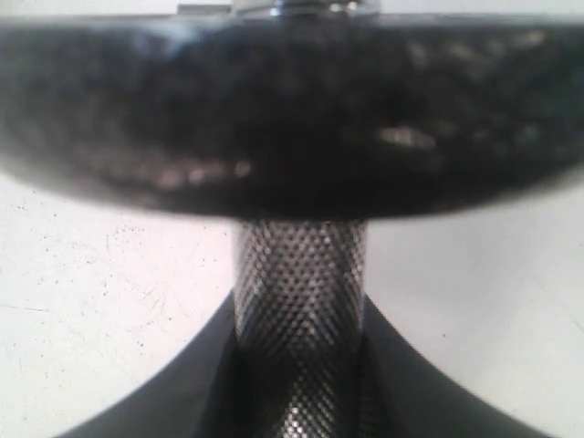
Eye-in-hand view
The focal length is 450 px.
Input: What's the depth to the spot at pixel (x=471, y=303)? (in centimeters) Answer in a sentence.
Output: Along the camera's viewing axis, the spot at pixel (x=471, y=303) is 15.3 centimetres out.
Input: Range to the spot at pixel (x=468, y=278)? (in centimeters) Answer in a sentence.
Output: The spot at pixel (x=468, y=278) appears at a camera distance of 15.3 centimetres.
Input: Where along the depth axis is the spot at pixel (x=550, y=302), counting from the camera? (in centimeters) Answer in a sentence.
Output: The photo places the spot at pixel (x=550, y=302) at a depth of 14.7 centimetres.
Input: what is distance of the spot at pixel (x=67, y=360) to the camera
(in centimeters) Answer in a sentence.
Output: The spot at pixel (x=67, y=360) lies at roughly 17.9 centimetres from the camera.
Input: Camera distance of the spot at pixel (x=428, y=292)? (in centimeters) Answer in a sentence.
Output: By my estimate, the spot at pixel (x=428, y=292) is 15.7 centimetres from the camera.
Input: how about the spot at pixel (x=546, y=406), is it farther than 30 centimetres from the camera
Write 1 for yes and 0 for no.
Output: 0
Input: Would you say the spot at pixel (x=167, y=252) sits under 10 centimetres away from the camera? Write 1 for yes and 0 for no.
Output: 0
